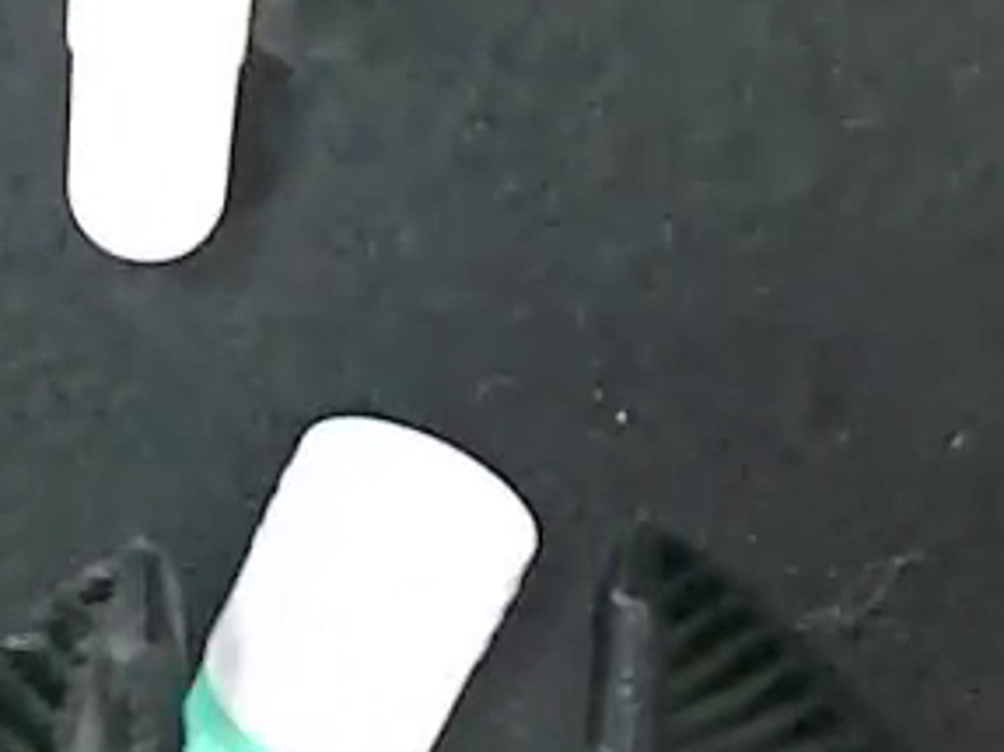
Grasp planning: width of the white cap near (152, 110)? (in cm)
1.1 cm
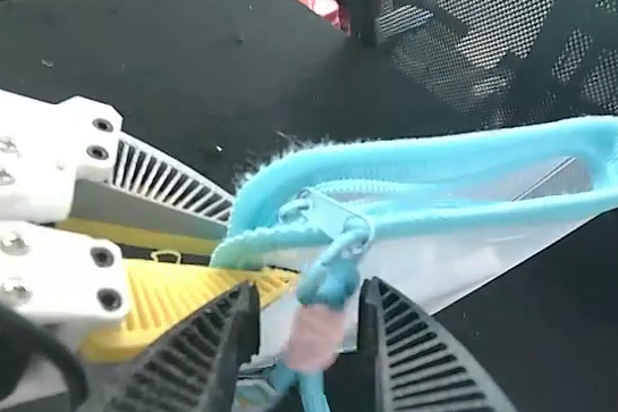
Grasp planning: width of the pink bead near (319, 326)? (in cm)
1.6 cm
